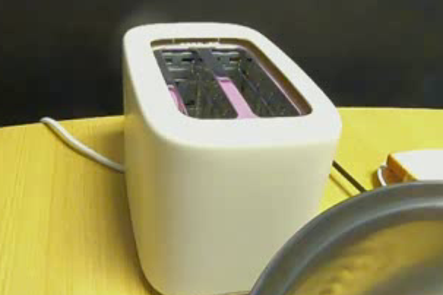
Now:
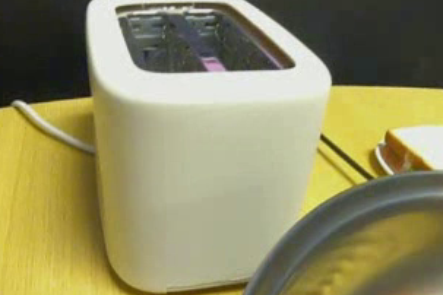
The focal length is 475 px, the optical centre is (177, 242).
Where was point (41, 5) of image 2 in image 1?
[70, 26]
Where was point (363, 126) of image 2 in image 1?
[367, 148]
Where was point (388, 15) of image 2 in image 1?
[394, 36]
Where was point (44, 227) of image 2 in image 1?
[81, 238]
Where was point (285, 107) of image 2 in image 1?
[302, 149]
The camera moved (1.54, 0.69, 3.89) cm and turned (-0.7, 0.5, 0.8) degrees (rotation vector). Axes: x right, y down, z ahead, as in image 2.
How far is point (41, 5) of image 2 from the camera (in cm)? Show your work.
Match in image 1: (70, 26)
Lens distortion: too large to triangulate
Depth ≈ 46.5 cm
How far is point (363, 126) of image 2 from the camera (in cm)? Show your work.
Match in image 1: (367, 148)
Lens distortion: too large to triangulate
Depth ≈ 44.4 cm
